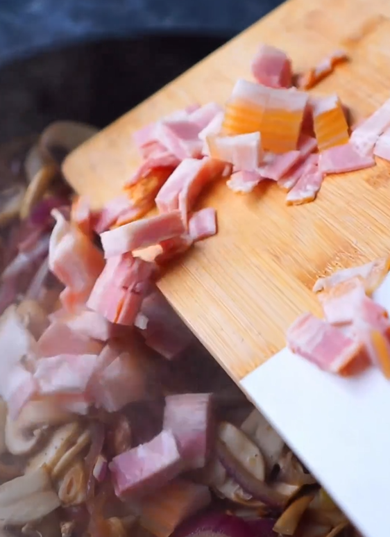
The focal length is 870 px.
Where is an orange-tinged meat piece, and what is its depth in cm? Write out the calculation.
Location: (266, 114)
Edge pixels: (227, 103), (301, 124)
Apparent span = sqrt((301 - 227)^2 + (124 - 103)^2) = 77 px
Actual span: about 2.5 cm
Distance = focal length * actual span / apparent span = 870 * 2.5 / 77 = 28.2 cm
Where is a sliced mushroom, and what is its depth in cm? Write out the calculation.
Location: (60, 449)
Edge pixels: (26, 471), (87, 430)
Apparent span = sqrt((87 - 26)^2 + (471 - 430)^2) = 73 px
Actual span: about 2.4 cm
Distance = focal length * actual span / apparent span = 870 * 2.4 / 73 = 28.6 cm
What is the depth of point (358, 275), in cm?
24.8
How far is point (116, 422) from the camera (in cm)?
28.9
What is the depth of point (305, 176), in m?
0.273
